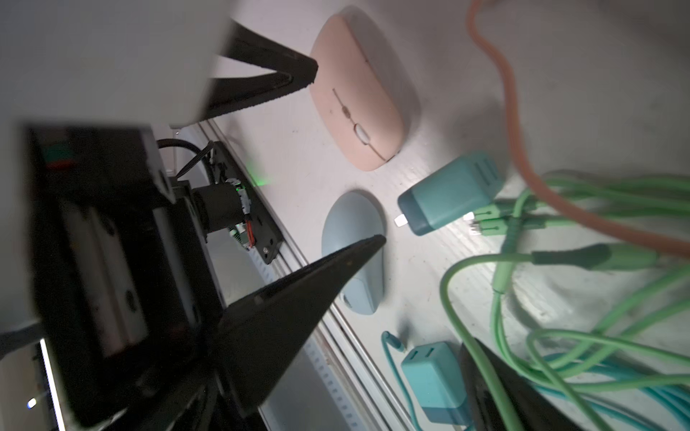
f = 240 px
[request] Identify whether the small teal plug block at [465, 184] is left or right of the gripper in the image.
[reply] right
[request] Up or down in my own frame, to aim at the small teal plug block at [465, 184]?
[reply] up
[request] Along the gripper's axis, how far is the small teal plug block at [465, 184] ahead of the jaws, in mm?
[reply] 42
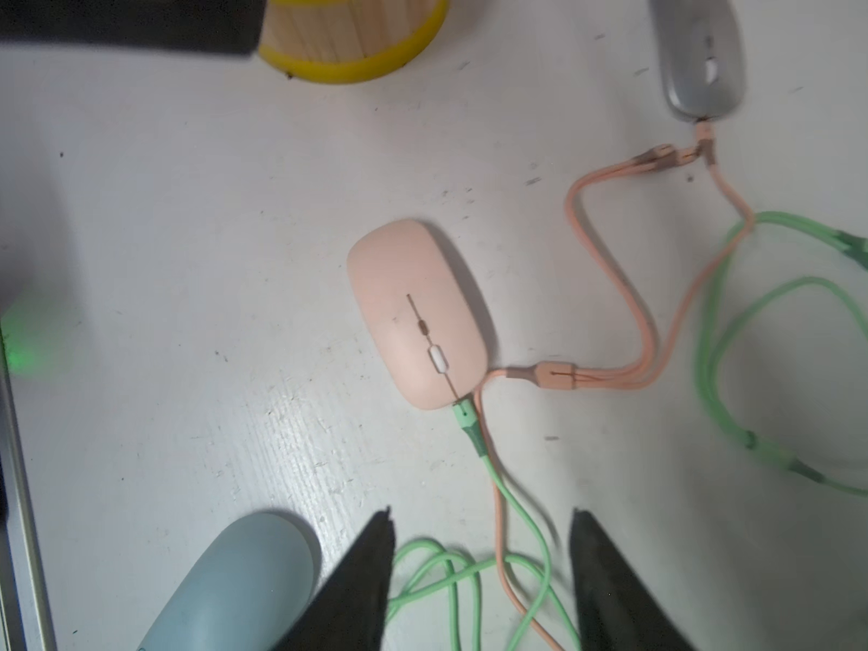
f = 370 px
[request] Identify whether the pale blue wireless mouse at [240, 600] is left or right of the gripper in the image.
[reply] left
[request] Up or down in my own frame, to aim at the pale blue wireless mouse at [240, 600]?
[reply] down
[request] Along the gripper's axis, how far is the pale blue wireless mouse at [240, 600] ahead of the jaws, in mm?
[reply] 37
